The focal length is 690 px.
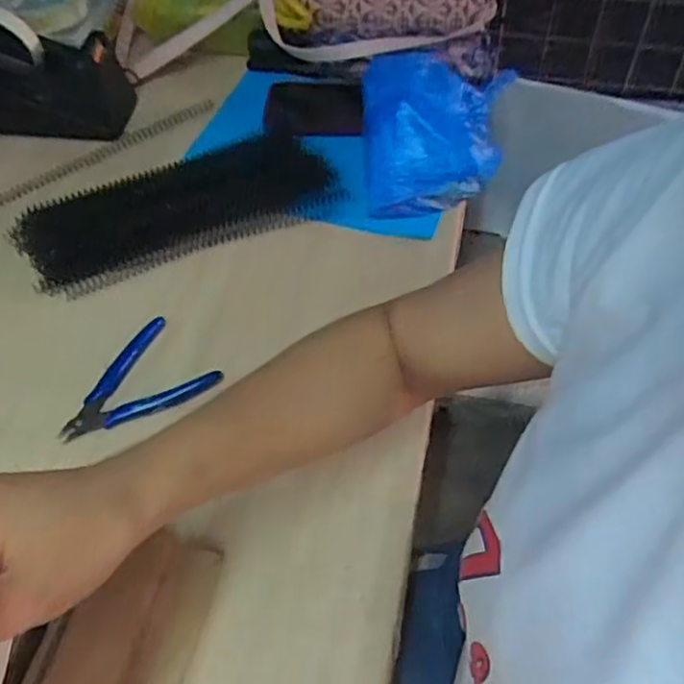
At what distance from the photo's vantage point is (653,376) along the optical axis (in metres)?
0.240

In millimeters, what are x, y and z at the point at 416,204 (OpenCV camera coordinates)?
(72, -133, 664)

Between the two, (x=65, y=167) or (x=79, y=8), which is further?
(x=79, y=8)

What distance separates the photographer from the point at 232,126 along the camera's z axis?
847 mm

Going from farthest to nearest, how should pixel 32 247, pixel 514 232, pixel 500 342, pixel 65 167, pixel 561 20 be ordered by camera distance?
pixel 561 20 → pixel 65 167 → pixel 32 247 → pixel 500 342 → pixel 514 232

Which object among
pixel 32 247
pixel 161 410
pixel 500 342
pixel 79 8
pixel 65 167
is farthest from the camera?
pixel 79 8

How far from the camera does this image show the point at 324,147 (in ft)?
2.347

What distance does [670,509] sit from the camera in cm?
22.2

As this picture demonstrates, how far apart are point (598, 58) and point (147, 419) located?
758 mm

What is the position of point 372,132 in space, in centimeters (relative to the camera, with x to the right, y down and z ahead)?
(3.0, -20.7, 68.1)

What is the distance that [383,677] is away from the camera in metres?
0.432

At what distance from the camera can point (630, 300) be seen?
0.251 metres

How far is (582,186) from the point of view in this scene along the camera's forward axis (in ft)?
1.012

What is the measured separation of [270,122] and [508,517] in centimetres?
69.0

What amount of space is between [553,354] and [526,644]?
0.417ft

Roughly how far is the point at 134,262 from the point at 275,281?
13.3 cm

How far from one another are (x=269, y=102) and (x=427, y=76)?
22.1cm

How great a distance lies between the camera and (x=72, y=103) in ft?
2.468

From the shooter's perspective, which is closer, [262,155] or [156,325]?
[156,325]

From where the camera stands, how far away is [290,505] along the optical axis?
0.492 m

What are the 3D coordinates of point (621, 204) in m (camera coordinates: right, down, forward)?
(0.109, -0.054, 0.270)

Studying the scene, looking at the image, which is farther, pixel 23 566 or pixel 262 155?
pixel 262 155

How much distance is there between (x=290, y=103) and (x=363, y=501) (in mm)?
534
